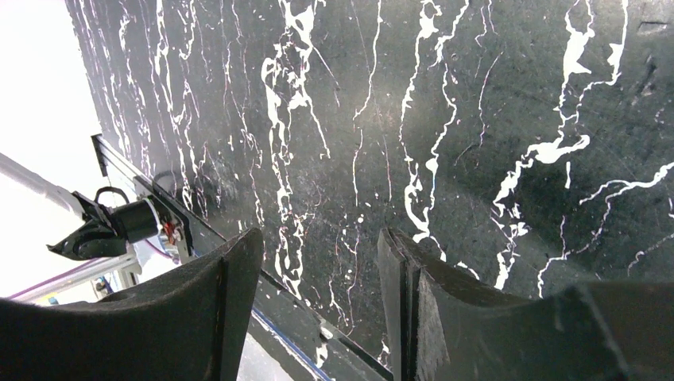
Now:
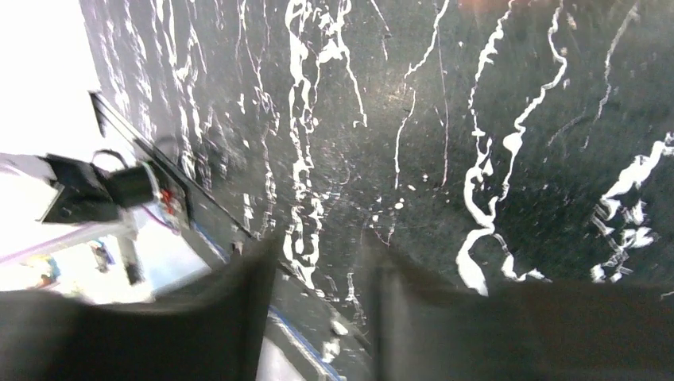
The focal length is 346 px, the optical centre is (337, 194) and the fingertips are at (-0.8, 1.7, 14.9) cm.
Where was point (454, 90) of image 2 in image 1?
[388, 128]
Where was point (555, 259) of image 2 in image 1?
[472, 251]
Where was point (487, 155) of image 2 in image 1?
[417, 176]
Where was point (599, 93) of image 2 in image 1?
[478, 129]
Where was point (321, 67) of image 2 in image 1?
[292, 112]
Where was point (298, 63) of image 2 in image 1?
[274, 110]
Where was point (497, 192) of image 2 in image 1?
[427, 203]
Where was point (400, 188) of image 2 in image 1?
[359, 205]
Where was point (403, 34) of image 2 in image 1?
[348, 87]
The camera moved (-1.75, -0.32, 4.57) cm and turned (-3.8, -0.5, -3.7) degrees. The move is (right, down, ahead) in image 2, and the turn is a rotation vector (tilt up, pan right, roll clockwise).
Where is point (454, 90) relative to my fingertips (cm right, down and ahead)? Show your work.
Same point in image 1: (388, 128)
Lens distortion: small
Without the rotation = (388, 128) rotated by (3.8, 0.5, 3.7) degrees = (397, 107)
Shift in x = 397 - 454 = -57 px
Pixels from centre = 397 - 337 = 60 px
Depth = (focal length · move right - pixels from centre · move ahead) / shift = (346 · (-1.75) - 60 · 4.57) / (-57) = (-605.5 - 274.2) / (-57) = -879.7 / (-57) = 15.4 cm
Right of the camera = (x - centre x) · depth / focal length = (454 - 337) · 15.4 / 346 = 5.2 cm
Down from the camera = (y - centre y) · depth / focal length = (90 - 194) · 15.4 / 346 = -4.6 cm
From the fingertips = (right, down, depth) - fingertips = (5.2, -4.6, 15.4) - (-0.8, 1.7, 14.9) = (6.0, -6.3, 0.5) cm
Is that point where the fingertips would close? no
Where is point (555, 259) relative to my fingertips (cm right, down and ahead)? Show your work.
Same point in image 1: (472, 251)
Lens distortion: small
Without the rotation = (472, 251) rotated by (3.8, 0.5, 3.7) degrees = (471, 236)
Shift in x = 471 - 555 = -84 px
Pixels from centre = 471 - 337 = 134 px
Depth = (focal length · move right - pixels from centre · move ahead) / shift = (346 · (-1.75) - 134 · 4.57) / (-84) = (-605.5 - 612.38) / (-84) = -1217.88 / (-84) = 14.5 cm
Right of the camera = (x - centre x) · depth / focal length = (555 - 337) · 14.5 / 346 = 9.1 cm
Down from the camera = (y - centre y) · depth / focal length = (259 - 194) · 14.5 / 346 = 2.7 cm
From the fingertips = (right, down, depth) - fingertips = (9.1, 2.7, 14.5) - (-0.8, 1.7, 14.9) = (9.9, 1.0, -0.4) cm
Is that point where the fingertips would close? no
